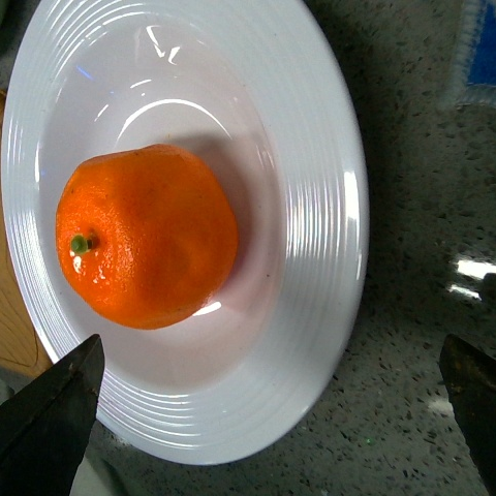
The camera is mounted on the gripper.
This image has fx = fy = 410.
Measure the sideways offset of the orange at pixel (148, 233) from the jaws. Roughly is fine. Use a full sentence. The left/right gap between the gripper fingers and the orange at pixel (148, 233) measures 4 cm to the left.
How far ahead of your fingertips is the orange at pixel (148, 233), counting only the way the gripper faces? Roughly is fine. Use a full sentence. The gripper's remaining advance to be level with the orange at pixel (148, 233) is 5 cm.
how far do the fingers have to go forward to get to the plate at pixel (235, 82)
Roughly is fine. Use a full sentence. To be level with the plate at pixel (235, 82), the gripper must still advance 9 cm.
